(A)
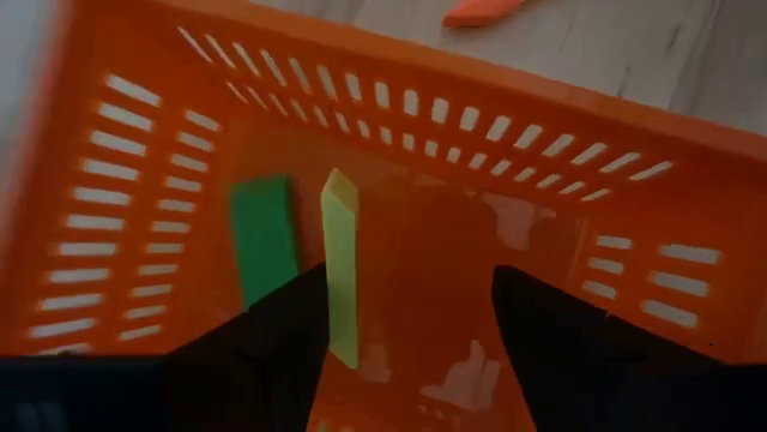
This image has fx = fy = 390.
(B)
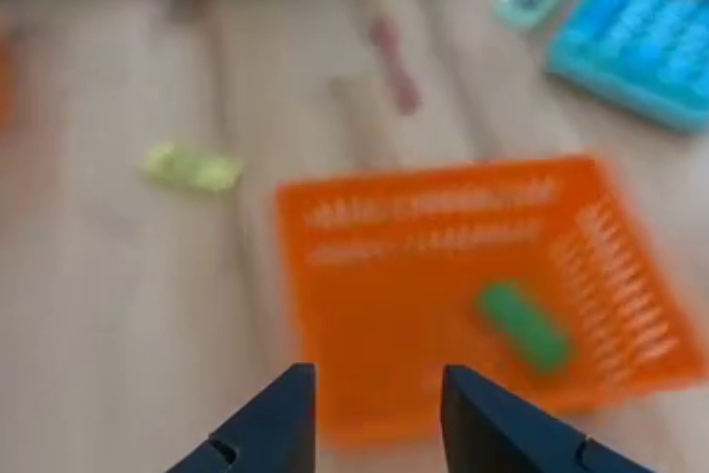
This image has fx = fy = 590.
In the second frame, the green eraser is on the right.
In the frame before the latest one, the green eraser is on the left.
